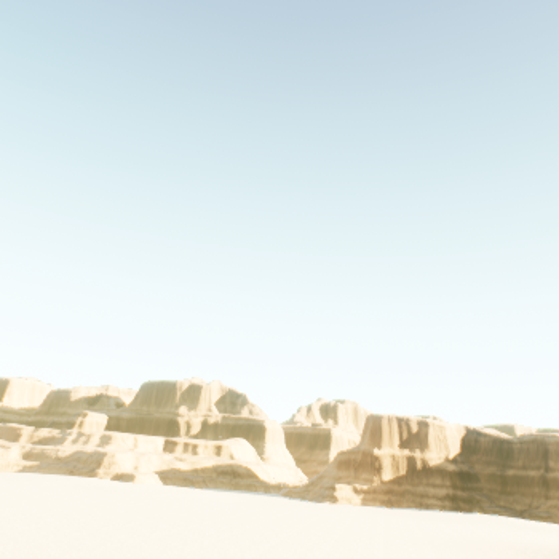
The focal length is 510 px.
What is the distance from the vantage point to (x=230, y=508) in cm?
6323

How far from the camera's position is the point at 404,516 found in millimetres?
72696

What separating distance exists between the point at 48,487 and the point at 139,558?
1965 inches

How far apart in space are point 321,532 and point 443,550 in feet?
33.9

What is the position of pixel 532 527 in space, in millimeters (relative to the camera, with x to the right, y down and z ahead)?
(33872, 32984, 70729)

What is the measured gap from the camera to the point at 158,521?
146 ft

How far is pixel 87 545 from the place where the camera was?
30.3 meters

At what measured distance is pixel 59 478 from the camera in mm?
80053

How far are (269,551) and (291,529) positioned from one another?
1441 cm

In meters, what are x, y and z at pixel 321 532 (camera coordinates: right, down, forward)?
(3.78, 21.99, 46.71)

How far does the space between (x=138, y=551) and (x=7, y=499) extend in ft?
95.9

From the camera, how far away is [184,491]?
8201 centimetres

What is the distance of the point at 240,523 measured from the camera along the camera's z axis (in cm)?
4864

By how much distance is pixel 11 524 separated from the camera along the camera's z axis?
3565 centimetres

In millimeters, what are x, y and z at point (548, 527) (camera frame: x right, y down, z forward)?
(36430, 33379, 71529)

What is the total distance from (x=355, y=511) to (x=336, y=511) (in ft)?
11.8

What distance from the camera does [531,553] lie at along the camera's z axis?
44939 millimetres
